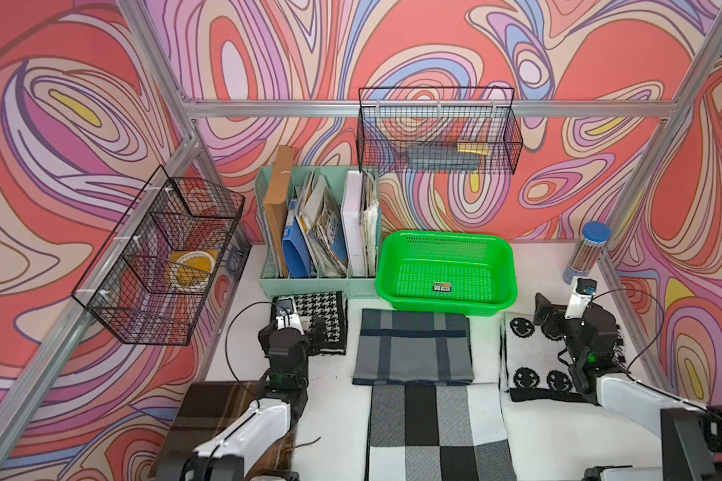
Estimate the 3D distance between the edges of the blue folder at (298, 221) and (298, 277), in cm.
15.9
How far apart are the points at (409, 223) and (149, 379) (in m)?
0.794
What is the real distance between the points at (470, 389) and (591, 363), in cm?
28.2
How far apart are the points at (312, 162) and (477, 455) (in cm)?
84.9
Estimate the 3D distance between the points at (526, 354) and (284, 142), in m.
0.830
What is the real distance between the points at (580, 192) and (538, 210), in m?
0.129
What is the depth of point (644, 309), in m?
1.068
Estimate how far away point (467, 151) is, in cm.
90.7
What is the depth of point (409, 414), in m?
0.863
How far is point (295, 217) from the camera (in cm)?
94.6
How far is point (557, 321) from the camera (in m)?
0.812
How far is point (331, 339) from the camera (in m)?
0.958
